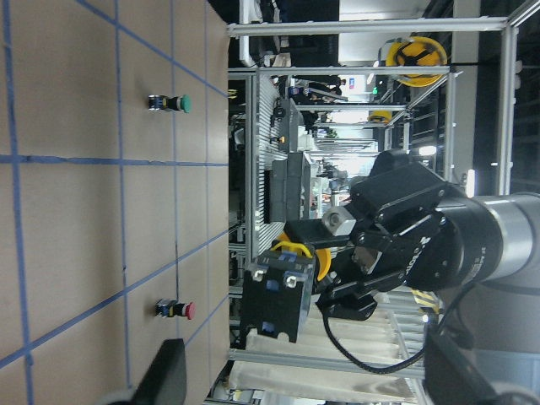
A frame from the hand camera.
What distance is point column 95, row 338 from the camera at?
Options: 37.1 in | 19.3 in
19.3 in
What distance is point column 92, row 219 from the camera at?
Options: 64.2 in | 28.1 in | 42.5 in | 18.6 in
18.6 in
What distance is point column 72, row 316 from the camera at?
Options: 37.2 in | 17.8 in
17.8 in
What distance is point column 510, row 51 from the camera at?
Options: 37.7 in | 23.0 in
37.7 in
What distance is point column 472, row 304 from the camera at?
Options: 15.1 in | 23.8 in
15.1 in
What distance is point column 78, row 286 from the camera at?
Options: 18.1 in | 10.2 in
18.1 in
